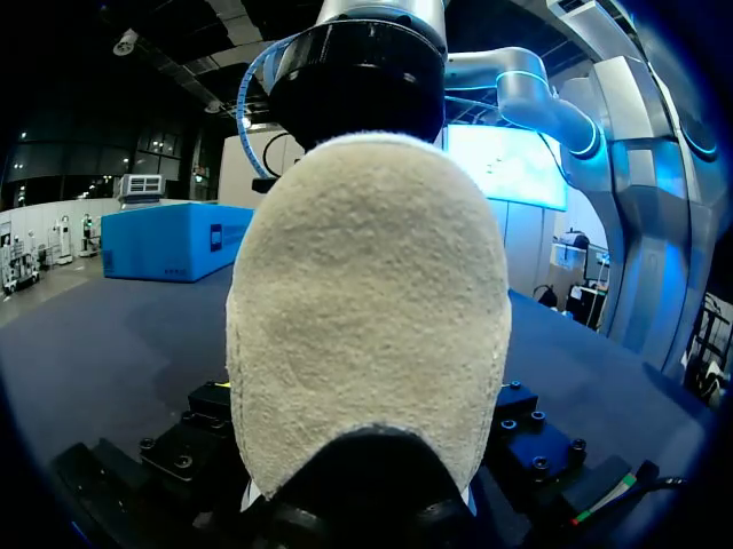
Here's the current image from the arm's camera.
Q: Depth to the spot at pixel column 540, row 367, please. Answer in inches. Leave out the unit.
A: 6.8
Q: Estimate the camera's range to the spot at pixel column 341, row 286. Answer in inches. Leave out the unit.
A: 1.7
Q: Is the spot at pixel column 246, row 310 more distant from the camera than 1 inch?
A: Yes.
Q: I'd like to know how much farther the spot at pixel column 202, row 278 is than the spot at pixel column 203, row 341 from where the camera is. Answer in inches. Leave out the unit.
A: 7.9
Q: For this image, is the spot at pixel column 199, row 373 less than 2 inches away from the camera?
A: No.
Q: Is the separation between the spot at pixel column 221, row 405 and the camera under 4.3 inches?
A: Yes.
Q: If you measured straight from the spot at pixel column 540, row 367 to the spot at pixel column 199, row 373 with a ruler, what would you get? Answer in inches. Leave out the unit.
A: 11.4
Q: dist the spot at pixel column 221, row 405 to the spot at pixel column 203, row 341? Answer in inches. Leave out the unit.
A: 6.4
